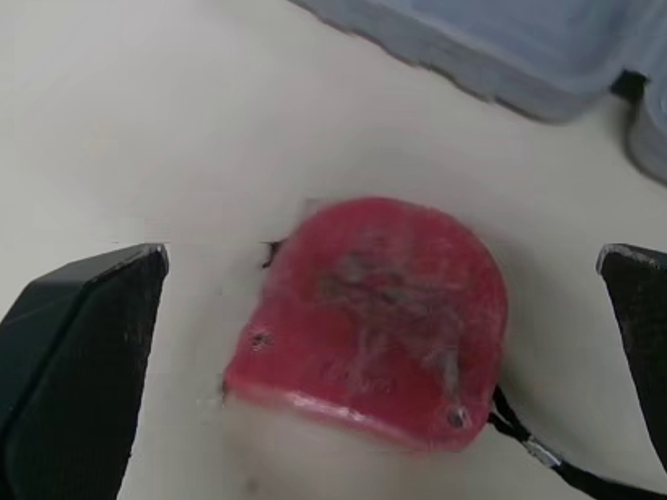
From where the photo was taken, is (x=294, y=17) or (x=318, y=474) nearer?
(x=318, y=474)

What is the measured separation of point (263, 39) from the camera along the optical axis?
0.640ft

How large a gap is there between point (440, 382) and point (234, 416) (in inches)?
1.81

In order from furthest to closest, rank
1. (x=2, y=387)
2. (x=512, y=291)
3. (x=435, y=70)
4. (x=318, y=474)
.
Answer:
(x=435, y=70) → (x=512, y=291) → (x=318, y=474) → (x=2, y=387)

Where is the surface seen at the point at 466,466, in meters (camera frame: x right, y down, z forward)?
(0.029, 0.047, 0.140)

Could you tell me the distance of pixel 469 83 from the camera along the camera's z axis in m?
0.183

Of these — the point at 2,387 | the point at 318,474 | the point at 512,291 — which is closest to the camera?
the point at 2,387

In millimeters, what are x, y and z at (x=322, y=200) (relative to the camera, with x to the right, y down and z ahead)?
(-3, -13, 171)

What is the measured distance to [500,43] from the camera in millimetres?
189

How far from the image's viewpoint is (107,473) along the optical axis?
7.6cm

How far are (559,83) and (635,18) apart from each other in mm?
35

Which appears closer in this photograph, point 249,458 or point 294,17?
point 249,458

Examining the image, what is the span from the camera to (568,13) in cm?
19.4

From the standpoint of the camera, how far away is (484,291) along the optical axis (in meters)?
0.148

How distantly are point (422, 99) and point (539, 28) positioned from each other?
44 millimetres

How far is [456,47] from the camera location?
17.7cm

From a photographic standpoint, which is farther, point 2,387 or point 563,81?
point 563,81

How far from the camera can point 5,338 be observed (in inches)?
2.63

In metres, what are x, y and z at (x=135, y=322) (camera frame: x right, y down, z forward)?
(-0.027, 0.010, 0.088)

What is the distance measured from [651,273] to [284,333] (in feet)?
0.248

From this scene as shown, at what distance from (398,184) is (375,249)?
0.031 meters

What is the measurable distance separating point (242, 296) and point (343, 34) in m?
0.091

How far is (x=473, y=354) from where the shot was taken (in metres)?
0.140
